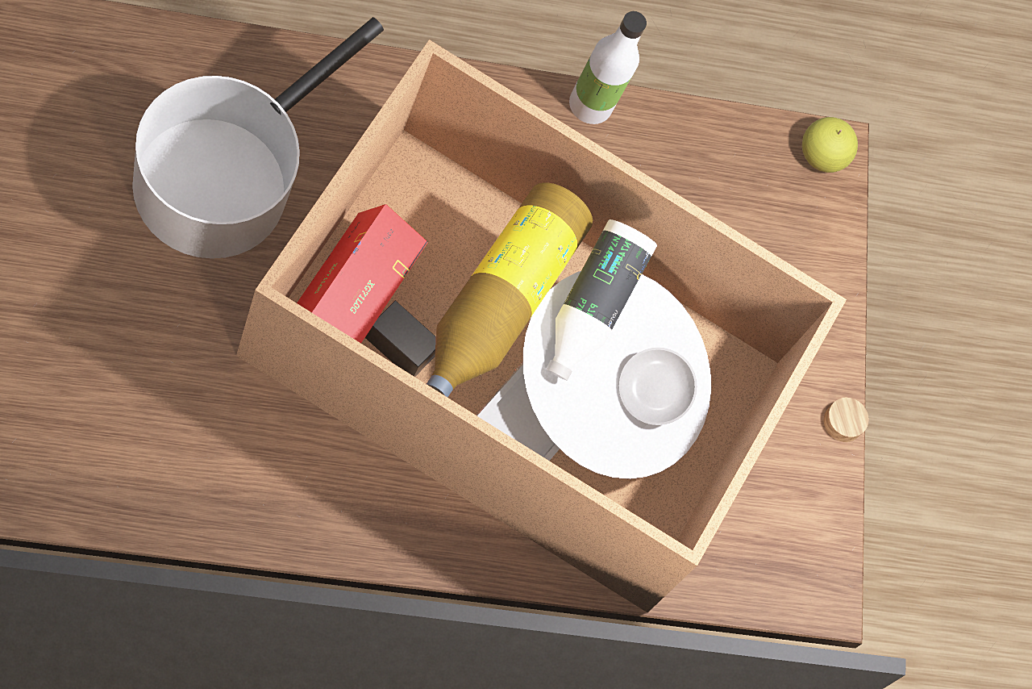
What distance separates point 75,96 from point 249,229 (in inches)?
12.10

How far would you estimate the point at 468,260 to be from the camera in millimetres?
3042

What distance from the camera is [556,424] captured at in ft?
9.42

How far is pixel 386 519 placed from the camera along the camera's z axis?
2.90 metres

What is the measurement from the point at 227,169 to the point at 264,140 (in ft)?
0.20

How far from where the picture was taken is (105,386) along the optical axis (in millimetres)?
2885

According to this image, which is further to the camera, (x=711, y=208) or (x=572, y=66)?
(x=572, y=66)

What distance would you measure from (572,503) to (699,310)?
422 millimetres

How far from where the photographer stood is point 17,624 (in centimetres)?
289.5

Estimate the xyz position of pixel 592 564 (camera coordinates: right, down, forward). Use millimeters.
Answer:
(94, 268, 2890)

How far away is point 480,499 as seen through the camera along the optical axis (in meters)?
2.91

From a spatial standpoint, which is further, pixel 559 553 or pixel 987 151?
pixel 987 151

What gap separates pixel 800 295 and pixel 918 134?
1.26 meters

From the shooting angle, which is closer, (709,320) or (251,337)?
(251,337)

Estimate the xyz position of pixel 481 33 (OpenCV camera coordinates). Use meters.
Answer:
(-0.058, -0.522, 3.977)

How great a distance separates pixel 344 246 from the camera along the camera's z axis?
9.675ft

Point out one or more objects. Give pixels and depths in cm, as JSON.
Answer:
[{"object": "bottle", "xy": [608, 71], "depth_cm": 302.2}, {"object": "box", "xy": [364, 271], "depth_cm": 291.4}]

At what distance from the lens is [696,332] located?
117.58 inches
